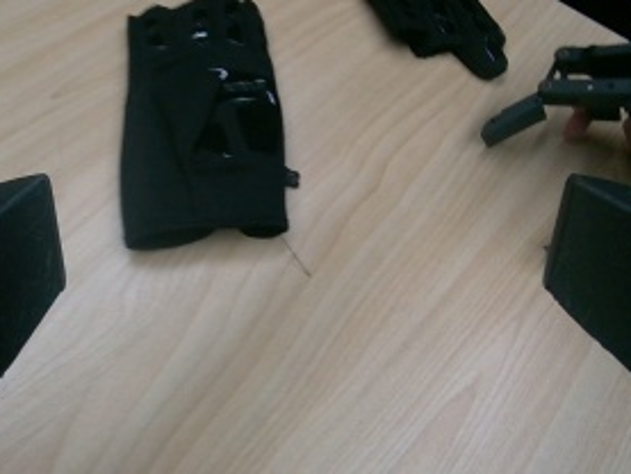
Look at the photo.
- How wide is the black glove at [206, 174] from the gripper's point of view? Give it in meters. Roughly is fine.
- Somewhere near 0.09 m.
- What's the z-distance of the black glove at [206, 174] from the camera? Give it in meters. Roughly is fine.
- It's 0.28 m away.
